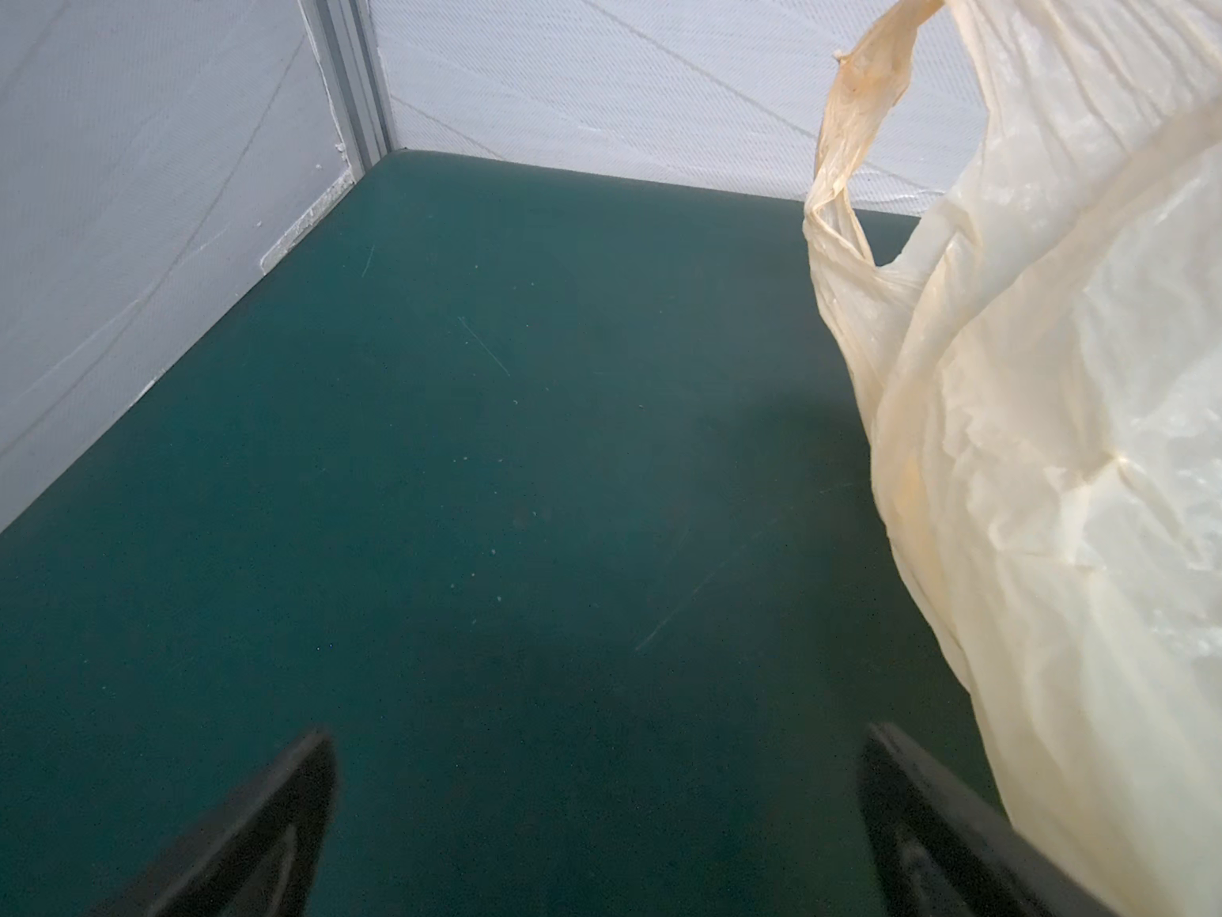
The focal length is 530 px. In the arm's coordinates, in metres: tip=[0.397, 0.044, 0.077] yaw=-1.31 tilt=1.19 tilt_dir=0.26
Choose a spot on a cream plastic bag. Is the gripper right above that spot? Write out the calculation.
Cream plastic bag: at (1101, 344)
Where the gripper would land: (594, 831)
Error right in the image ≈ 0.087 m
Error up in the image ≈ 0.050 m
Image right, in the arm's axes = (cos(yaw), sin(yaw)) = (cos(-1.31), sin(-1.31)) = (0.258, -0.966)
Image up, in the arm's axes = (-sin(yaw), cos(yaw)) = (0.966, 0.258)
Move = error right × image right + error up × image up = 0.087 × (0.258, -0.966) + 0.050 × (0.966, 0.258) = (0.071, -0.071) m
Target = tip + move = (0.397, 0.044) + (0.071, -0.071) = (0.468, -0.027) m
Length of the move = √(0.071² + (-0.071)²) = 0.100 m
Lined up (within 0.02 m)? 0.100 ≥ 0.02, so no
